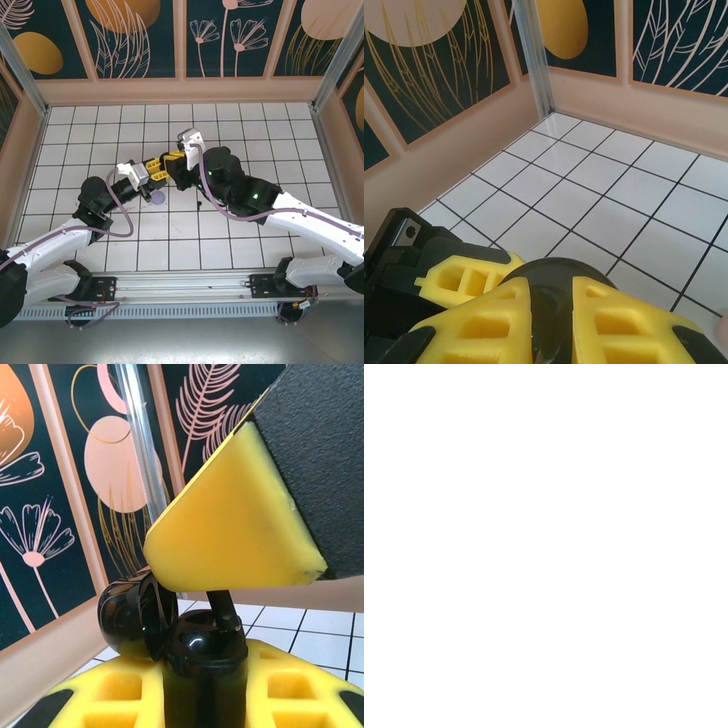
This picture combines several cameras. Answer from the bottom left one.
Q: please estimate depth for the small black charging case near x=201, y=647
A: The camera is 0.07 metres from the small black charging case near x=201, y=647.
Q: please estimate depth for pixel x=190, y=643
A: The camera is 0.07 metres from pixel x=190, y=643.
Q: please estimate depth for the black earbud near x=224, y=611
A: The camera is 0.08 metres from the black earbud near x=224, y=611.
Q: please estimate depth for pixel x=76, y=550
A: The camera is 0.69 metres from pixel x=76, y=550.
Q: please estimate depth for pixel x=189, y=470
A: The camera is 0.82 metres from pixel x=189, y=470.
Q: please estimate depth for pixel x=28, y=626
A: The camera is 0.59 metres from pixel x=28, y=626.
